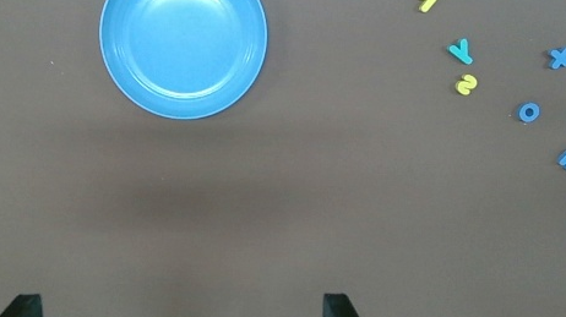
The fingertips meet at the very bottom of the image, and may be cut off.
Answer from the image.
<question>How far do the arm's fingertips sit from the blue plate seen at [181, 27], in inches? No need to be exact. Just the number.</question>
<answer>18</answer>
